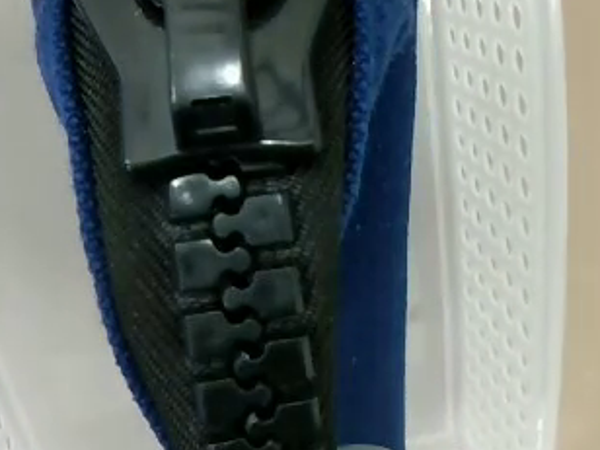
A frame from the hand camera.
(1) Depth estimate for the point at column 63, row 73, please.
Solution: In this image, the depth of the point at column 63, row 73 is roughly 3.3 inches.
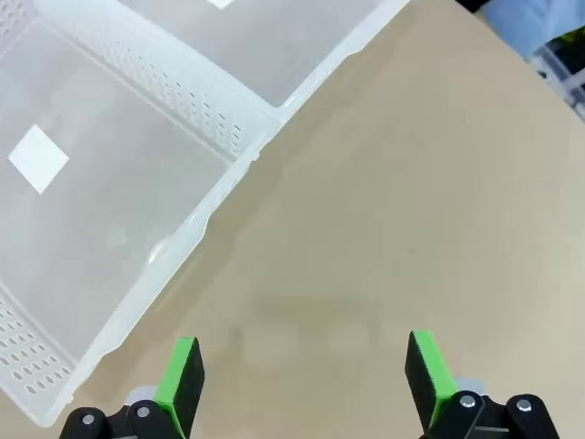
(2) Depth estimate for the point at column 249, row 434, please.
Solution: In this image, the depth of the point at column 249, row 434 is roughly 9.4 inches.
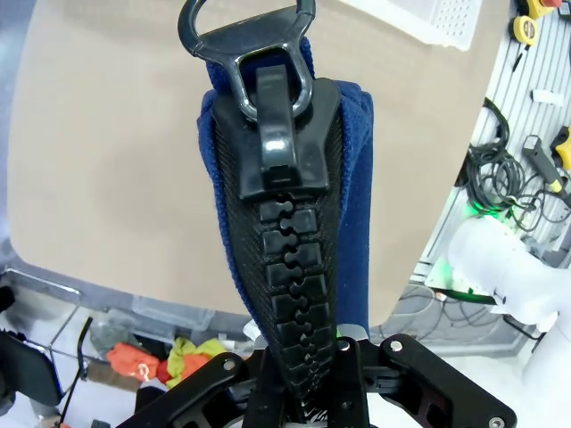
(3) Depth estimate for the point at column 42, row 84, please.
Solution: In this image, the depth of the point at column 42, row 84 is roughly 10.8 inches.
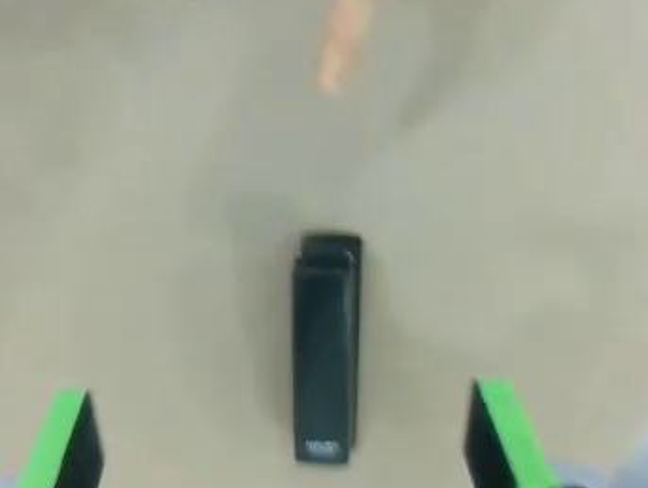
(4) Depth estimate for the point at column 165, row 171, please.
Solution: In this image, the depth of the point at column 165, row 171 is roughly 14.7 inches.
